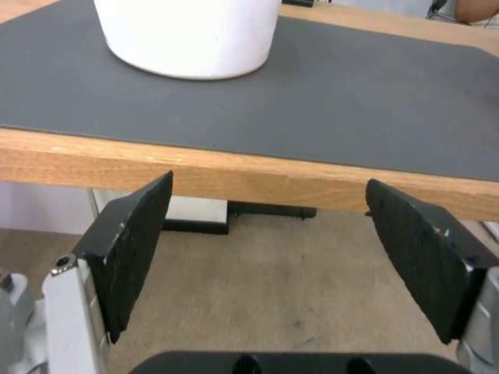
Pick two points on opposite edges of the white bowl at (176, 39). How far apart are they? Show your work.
True size ~ 16.5 cm
Endpoints: (106, 39), (271, 39)
Size in pixels = 271 - 106 = 165 px
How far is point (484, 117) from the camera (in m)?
0.28
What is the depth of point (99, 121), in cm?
18.0
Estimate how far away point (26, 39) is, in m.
0.26
